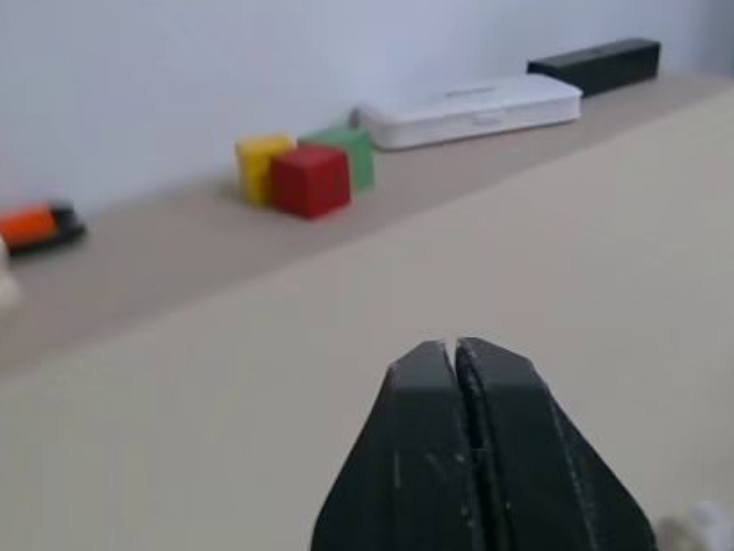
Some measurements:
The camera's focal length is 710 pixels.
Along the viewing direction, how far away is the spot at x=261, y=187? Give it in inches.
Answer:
19.7 inches
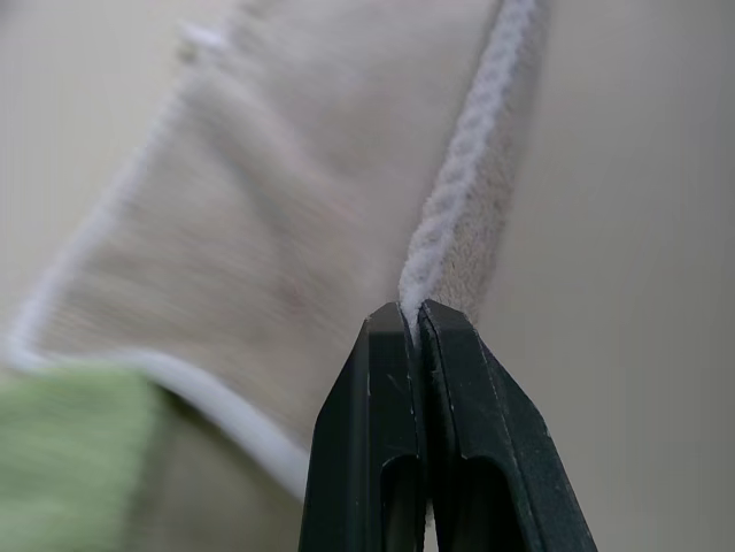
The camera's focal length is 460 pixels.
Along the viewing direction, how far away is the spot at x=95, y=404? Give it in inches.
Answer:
5.1 inches
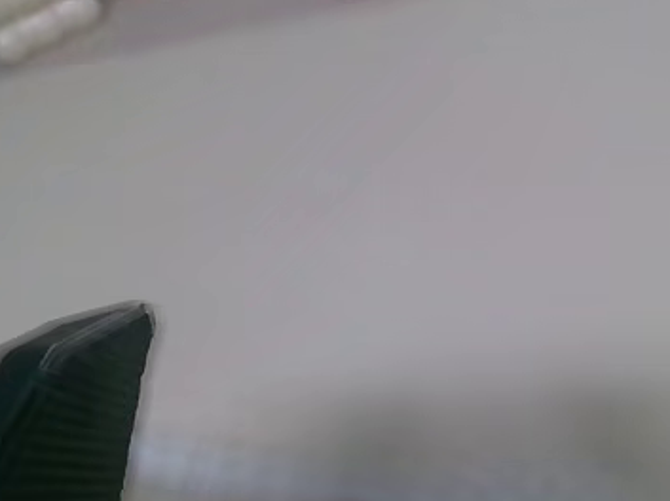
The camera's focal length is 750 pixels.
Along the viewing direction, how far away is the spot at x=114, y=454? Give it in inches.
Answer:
3.4 inches
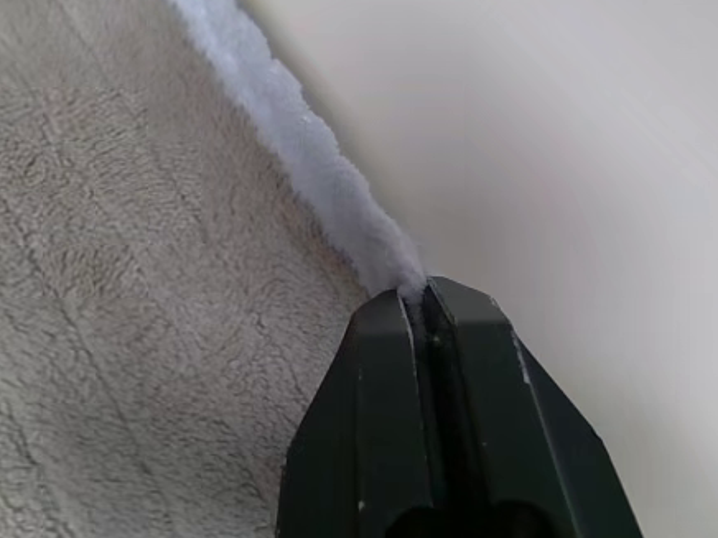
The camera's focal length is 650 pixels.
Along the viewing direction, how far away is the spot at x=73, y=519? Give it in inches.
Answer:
3.5 inches
